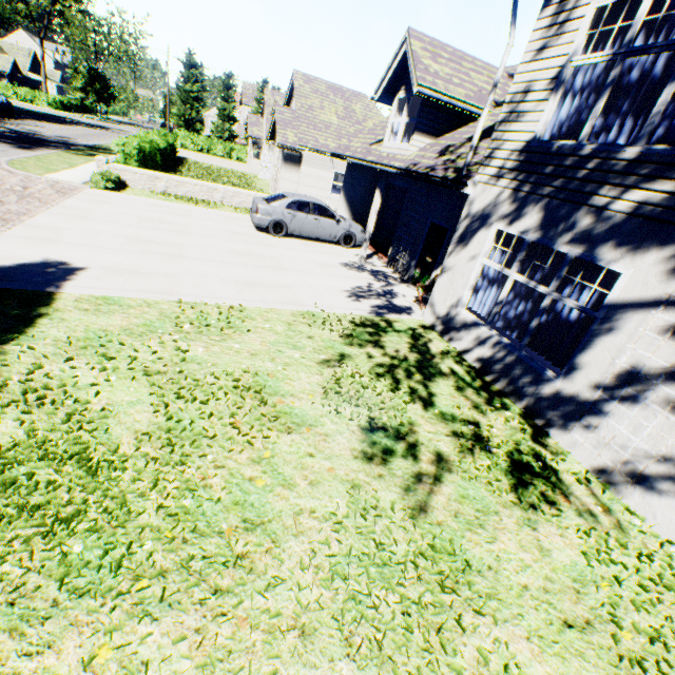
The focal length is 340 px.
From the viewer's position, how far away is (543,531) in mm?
4027

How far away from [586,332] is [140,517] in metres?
6.43

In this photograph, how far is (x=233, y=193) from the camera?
16.8m

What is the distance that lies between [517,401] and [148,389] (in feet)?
20.6

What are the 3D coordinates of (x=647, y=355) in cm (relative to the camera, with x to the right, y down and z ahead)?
(419, 25, 457)

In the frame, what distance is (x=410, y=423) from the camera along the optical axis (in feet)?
17.0

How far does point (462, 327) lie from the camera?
784 centimetres

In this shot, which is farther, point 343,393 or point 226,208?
point 226,208

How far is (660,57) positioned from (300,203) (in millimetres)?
10514

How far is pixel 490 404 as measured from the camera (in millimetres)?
6234

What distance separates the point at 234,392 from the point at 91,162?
20309 mm

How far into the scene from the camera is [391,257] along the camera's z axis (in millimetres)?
13344

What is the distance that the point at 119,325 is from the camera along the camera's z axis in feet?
18.8

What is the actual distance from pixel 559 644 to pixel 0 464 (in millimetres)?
5437

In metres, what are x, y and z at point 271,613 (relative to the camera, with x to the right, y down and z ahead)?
(-0.52, 2.18, 2.66)

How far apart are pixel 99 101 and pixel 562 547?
253 feet

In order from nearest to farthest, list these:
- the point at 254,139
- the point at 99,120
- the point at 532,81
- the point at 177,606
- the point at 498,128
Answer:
the point at 177,606
the point at 532,81
the point at 498,128
the point at 254,139
the point at 99,120

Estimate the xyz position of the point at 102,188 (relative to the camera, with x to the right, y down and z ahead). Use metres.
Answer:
(-9.51, -6.05, 13.67)

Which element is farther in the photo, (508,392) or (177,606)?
(508,392)

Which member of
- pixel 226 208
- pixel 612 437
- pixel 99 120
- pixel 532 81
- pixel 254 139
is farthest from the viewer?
pixel 99 120

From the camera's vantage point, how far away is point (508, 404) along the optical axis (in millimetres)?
6379

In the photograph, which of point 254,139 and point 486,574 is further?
point 254,139

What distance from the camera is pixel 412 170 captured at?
955cm
